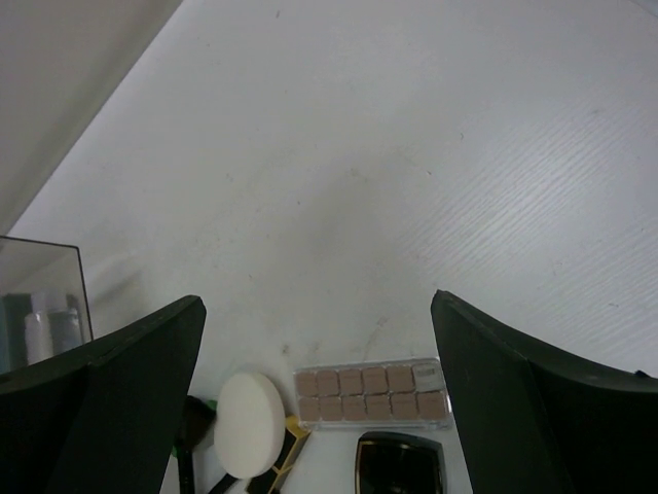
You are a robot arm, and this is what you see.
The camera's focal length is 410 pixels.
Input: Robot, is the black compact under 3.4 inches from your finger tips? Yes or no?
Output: no
